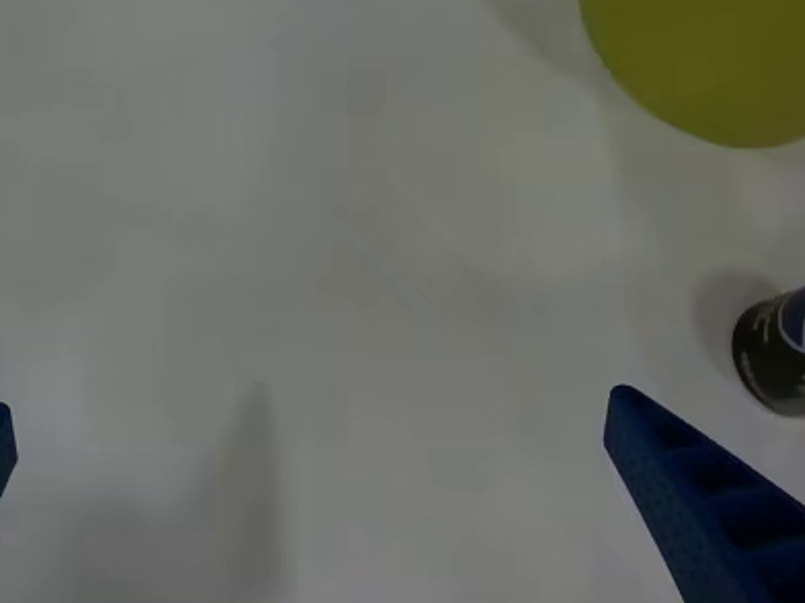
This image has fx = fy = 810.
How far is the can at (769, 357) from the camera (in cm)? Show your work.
True size ≈ 4.7 cm
Edges: (769, 300), (769, 409)
Apparent size = 409 - 300 = 109 px
Depth = focal length × true size / apparent size = 810 × 4.7 / 109 = 34.9 cm
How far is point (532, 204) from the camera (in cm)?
36.6
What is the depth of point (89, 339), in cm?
30.7
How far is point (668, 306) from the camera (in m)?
0.36
